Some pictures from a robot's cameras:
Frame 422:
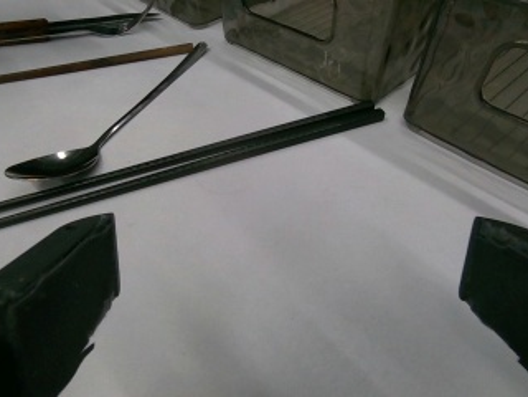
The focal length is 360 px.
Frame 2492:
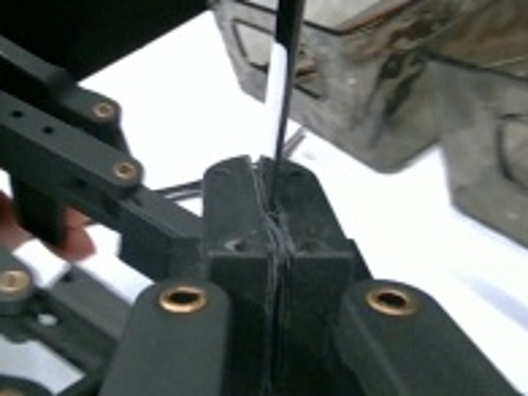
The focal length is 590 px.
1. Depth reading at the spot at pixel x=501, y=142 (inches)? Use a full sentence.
The spot at pixel x=501, y=142 sits 8.4 inches from the camera.
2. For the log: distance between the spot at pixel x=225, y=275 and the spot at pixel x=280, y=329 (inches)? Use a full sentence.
The distance from the spot at pixel x=225, y=275 to the spot at pixel x=280, y=329 is 0.4 inches.
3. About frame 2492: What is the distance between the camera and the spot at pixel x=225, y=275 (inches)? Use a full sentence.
The estimated depth of the spot at pixel x=225, y=275 from the camera is 3.0 inches.
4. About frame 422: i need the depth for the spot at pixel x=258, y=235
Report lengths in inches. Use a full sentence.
From where the picture was taken, the spot at pixel x=258, y=235 is about 6.7 inches away.
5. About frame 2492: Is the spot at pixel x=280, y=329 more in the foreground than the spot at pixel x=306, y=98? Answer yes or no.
Yes.
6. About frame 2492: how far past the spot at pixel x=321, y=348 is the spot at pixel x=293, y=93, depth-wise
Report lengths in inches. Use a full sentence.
With the spot at pixel x=321, y=348 set to zero depth, the spot at pixel x=293, y=93 sits at 9.4 inches.
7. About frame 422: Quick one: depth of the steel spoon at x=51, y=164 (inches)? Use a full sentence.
The estimated depth of the steel spoon at x=51, y=164 from the camera is 7.7 inches.
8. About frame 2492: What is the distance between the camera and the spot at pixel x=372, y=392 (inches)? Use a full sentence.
The distance from the camera to the spot at pixel x=372, y=392 is 2.6 inches.
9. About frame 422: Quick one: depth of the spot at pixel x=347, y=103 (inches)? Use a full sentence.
The estimated depth of the spot at pixel x=347, y=103 from the camera is 9.2 inches.
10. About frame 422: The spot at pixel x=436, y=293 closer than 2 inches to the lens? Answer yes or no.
No.
